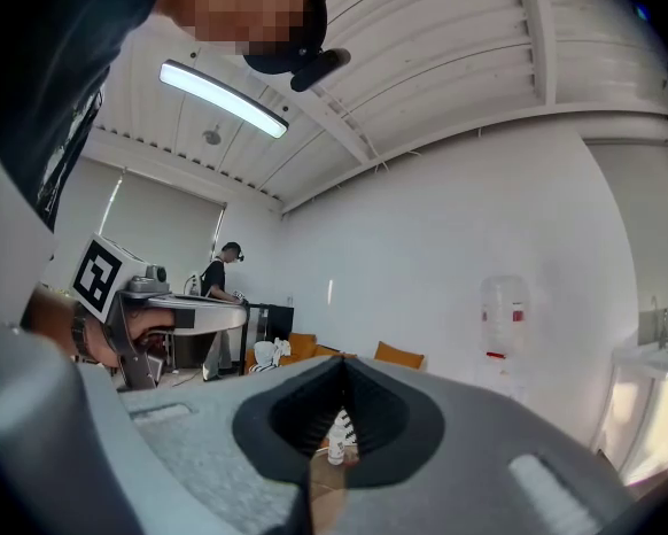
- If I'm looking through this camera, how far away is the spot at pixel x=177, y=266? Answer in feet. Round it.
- 7 feet
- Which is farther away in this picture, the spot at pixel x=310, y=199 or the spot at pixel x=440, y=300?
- the spot at pixel x=310, y=199
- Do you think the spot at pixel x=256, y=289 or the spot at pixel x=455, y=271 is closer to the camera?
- the spot at pixel x=455, y=271
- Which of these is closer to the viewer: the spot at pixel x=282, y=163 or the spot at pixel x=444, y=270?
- the spot at pixel x=444, y=270
